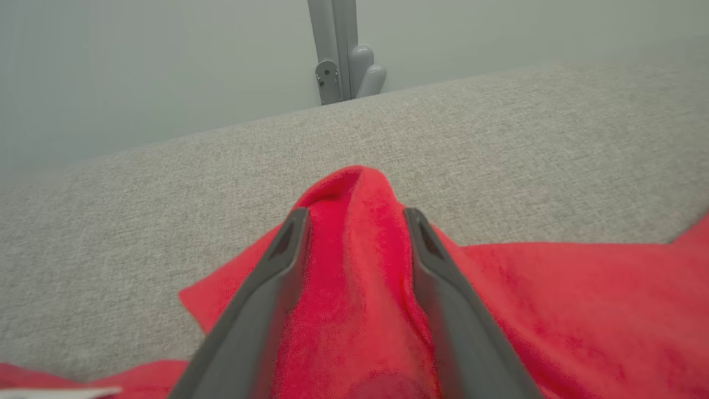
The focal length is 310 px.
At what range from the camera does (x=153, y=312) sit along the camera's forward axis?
0.122m

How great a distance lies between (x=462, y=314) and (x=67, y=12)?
53.8cm

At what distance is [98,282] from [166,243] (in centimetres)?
3.3

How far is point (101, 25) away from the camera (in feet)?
1.224

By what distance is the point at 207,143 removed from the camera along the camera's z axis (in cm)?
19.5

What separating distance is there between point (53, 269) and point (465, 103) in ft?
0.817

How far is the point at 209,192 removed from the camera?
6.47 inches

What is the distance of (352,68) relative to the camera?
0.516 m

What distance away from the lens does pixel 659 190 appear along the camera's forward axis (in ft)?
0.493

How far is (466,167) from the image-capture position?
0.166m

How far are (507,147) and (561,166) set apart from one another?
29 mm

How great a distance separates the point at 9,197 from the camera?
173mm

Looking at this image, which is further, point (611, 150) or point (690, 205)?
point (611, 150)

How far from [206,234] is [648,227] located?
204 millimetres

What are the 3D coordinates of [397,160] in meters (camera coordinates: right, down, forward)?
(0.024, -0.022, 0.172)

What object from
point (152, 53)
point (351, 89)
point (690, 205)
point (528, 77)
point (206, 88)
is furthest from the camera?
point (351, 89)

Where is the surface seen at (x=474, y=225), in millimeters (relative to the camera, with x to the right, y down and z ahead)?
(54, 12, 142)

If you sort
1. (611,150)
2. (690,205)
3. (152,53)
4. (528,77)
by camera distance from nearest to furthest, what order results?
(690,205), (611,150), (528,77), (152,53)

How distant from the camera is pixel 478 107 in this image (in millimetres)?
204

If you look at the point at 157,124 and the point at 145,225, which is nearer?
the point at 145,225

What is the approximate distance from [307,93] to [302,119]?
0.347m

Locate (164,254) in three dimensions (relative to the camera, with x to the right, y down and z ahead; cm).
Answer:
(-8.8, 2.6, 14.0)

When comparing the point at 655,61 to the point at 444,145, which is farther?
the point at 655,61
